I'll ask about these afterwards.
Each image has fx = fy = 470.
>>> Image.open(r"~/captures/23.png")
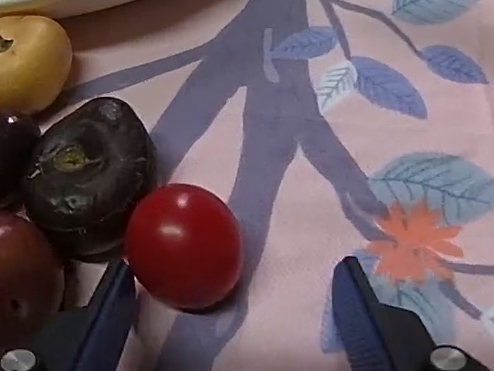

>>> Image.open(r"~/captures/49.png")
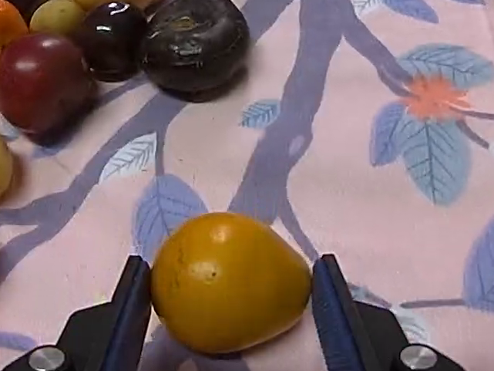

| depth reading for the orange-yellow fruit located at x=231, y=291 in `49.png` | 11 centimeters |
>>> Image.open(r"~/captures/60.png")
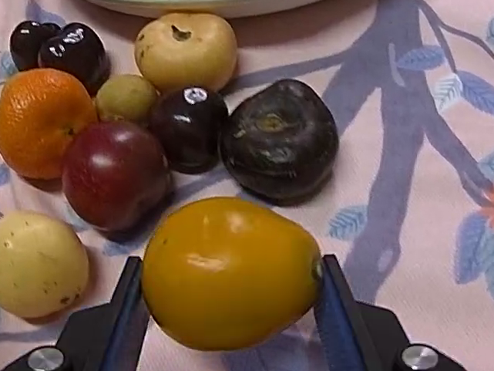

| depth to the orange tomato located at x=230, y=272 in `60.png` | 10 centimeters |
